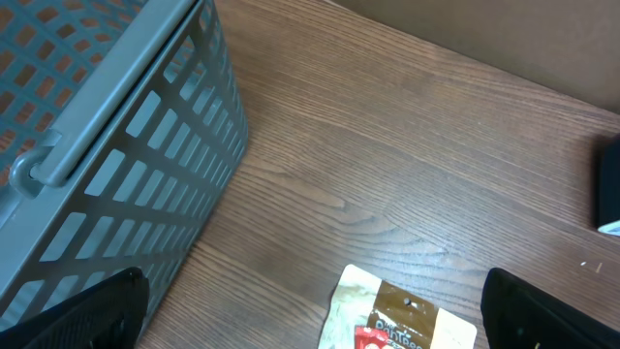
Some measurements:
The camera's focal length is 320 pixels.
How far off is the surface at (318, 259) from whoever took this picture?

37.4 centimeters

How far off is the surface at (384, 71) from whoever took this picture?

43.2 centimeters

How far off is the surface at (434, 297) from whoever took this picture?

35.9 centimeters

